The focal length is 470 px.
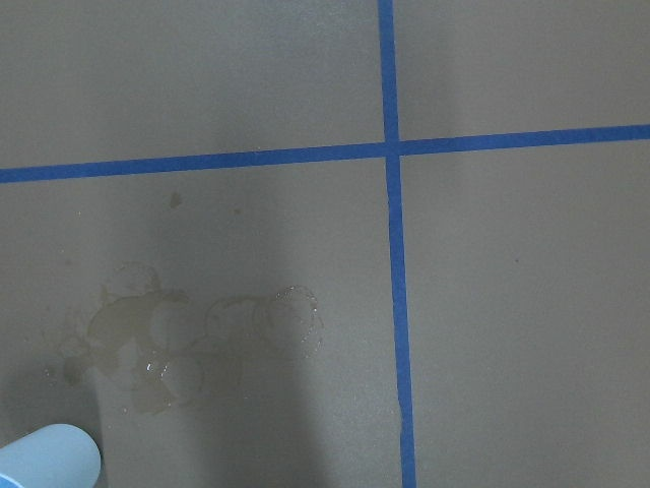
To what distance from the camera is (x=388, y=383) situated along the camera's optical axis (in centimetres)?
33.7

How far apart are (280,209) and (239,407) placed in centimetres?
14.7

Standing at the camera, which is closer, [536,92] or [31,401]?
[536,92]

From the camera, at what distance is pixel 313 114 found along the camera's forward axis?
326 mm

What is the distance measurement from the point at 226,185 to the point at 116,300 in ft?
0.381

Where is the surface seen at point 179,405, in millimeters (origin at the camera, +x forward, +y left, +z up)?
(342, 107, -119)

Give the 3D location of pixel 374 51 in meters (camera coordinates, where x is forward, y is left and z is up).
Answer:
(0.322, -0.034, 0.131)

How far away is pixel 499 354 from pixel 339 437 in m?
0.129

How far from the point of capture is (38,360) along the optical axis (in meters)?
0.343

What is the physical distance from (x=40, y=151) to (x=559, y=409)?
41.4cm

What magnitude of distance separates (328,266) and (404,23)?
0.175 m

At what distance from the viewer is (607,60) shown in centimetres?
31.7

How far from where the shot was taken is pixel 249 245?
33.3 cm

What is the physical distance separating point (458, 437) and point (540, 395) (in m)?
0.066

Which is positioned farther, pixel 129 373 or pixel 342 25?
pixel 129 373

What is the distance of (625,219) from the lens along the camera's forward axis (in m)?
0.324

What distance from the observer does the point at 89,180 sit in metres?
0.334

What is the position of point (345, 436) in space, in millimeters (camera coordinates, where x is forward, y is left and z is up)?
(340, -15, -141)

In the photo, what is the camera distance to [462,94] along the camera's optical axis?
1.055ft

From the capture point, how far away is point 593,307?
1.079ft
